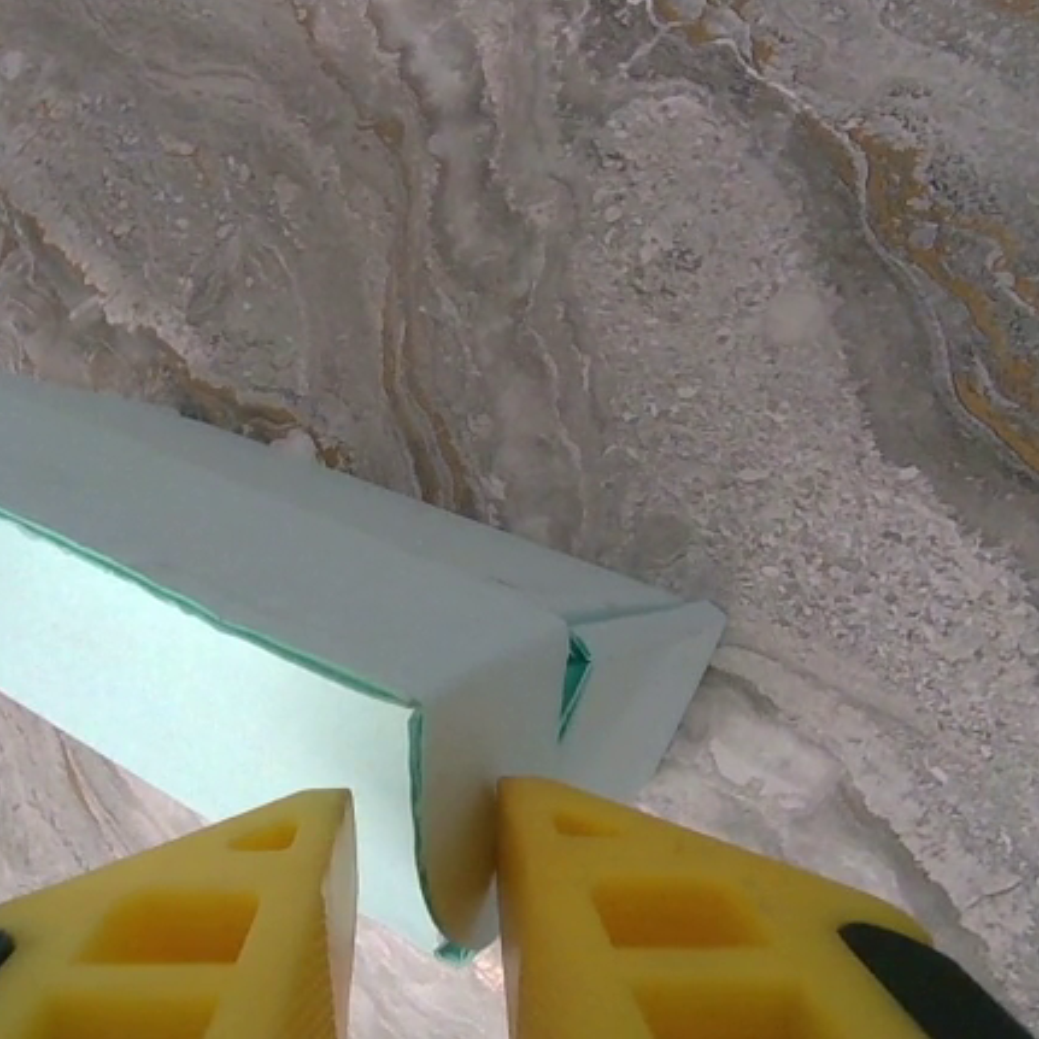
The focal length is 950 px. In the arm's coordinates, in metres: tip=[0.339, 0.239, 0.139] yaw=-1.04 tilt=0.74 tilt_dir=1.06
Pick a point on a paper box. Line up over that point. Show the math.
Paper box: pixel (196, 555)
Where the gripper would land: (435, 823)
Error right in the picture ≈ -0.036 m
Error up in the picture ≈ 0.029 m
Picture right, in the arm's axes = (cos(yaw), sin(yaw)) = (cos(-1.04), sin(-1.04)) = (0.506, -0.862)
Picture up, in the arm's axes = (-sin(yaw), cos(yaw)) = (0.862, 0.506)
Move = error right * picture right + error up * picture up = -0.036 * (0.506, -0.862) + 0.029 * (0.862, 0.506) = (0.007, 0.046) m
Goal = tip + move = (0.339, 0.239) + (0.007, 0.046) = (0.346, 0.285) m
Distance to move = sqrt(0.007^2 + 0.046^2) = 0.047 m
Lined up to begin with (within 0.02 m)? 0.047 >= 0.02, so no
